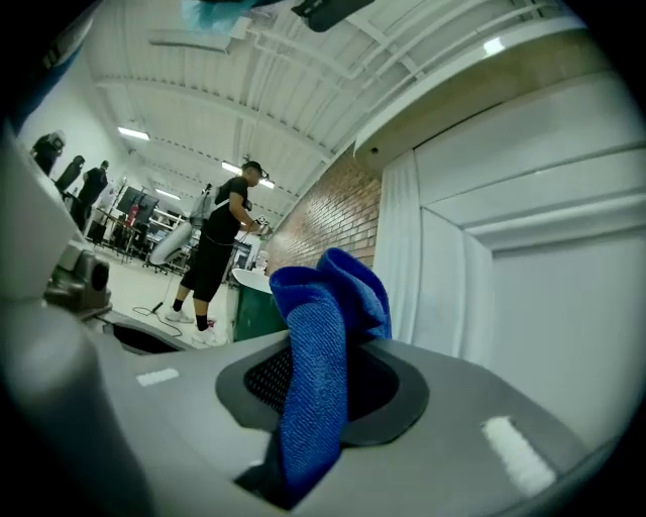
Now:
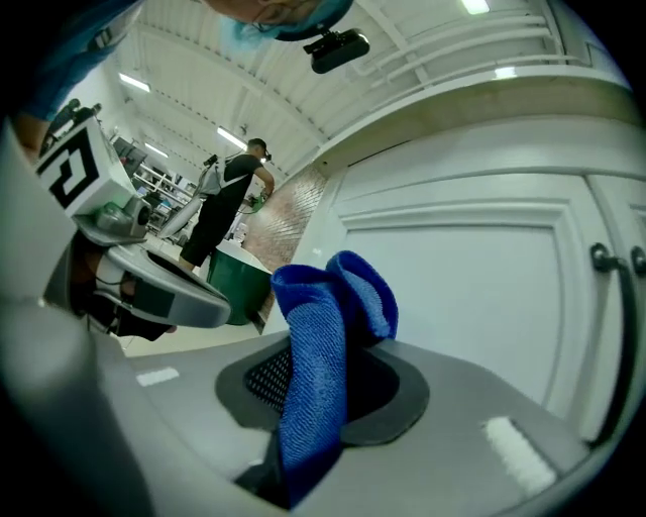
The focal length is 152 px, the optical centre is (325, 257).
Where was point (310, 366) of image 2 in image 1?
on the gripper
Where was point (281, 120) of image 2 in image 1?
[281, 143]
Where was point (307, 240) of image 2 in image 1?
[390, 272]
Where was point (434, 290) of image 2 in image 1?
out of view
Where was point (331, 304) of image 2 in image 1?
on the gripper
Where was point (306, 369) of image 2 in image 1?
on the gripper
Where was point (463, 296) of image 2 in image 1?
out of view
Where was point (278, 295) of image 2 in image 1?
on the gripper
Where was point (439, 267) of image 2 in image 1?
out of view
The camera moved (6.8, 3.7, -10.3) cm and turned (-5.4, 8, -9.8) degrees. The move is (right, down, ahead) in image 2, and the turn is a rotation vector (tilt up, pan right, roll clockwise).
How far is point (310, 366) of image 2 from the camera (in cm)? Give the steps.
Same point in image 1: it moves with the camera, so can't triangulate
Estimated depth ≈ 7.3 cm
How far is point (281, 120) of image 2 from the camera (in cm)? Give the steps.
Same point in image 1: (281, 143)
Lens distortion: too large to triangulate
Estimated depth ≈ 183.8 cm
